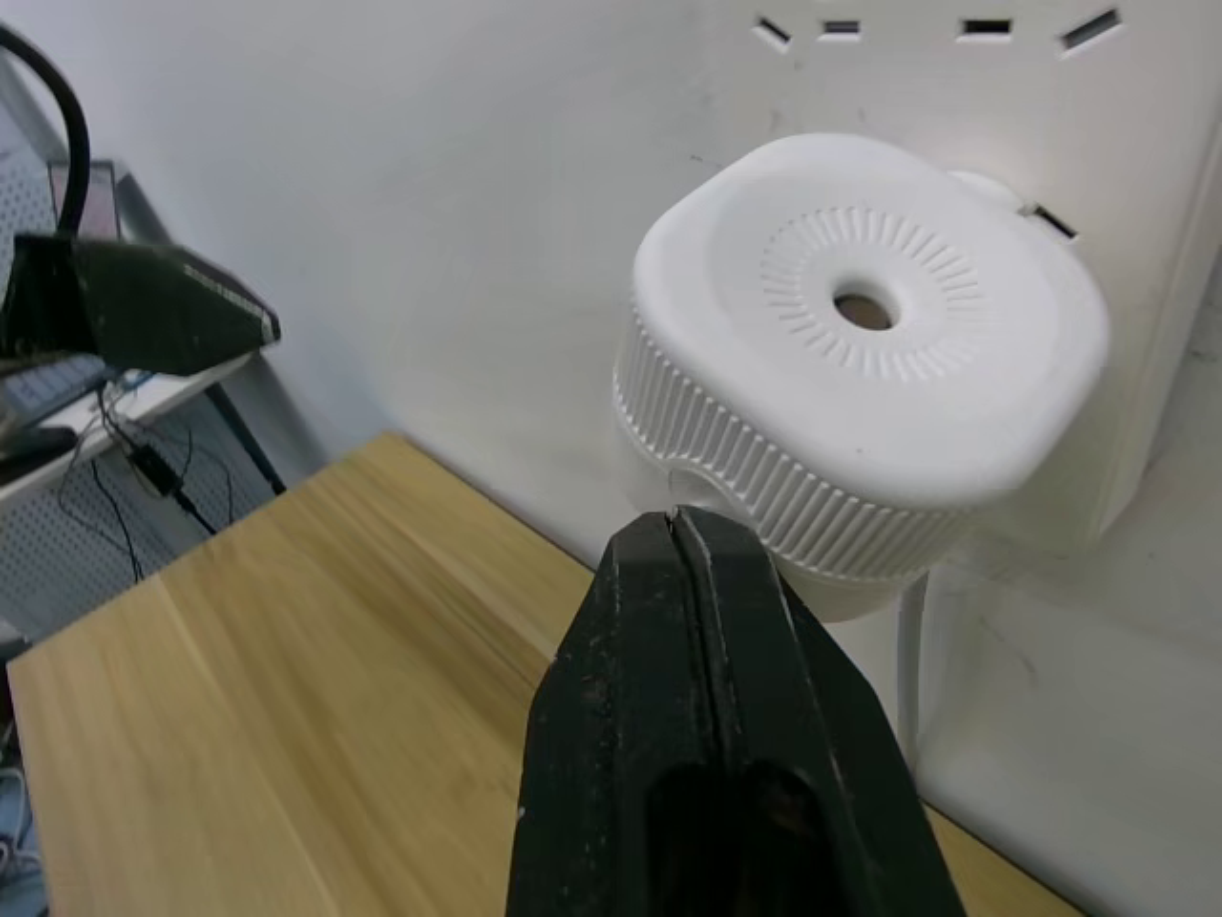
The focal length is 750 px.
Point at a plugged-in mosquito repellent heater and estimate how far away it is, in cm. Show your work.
Location: (863, 348)
Endpoints: (643, 241), (1031, 474)
Span in pixels = sqrt((1031 - 643)**2 + (474 - 241)**2) = 453 px
Physical span ~ 5.5 cm
Distance from the camera = focal length * physical span / span in pixels = 750 * 5.5 / 453 = 9.1 cm
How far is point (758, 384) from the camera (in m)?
0.085
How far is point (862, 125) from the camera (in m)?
0.150
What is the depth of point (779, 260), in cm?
9.9
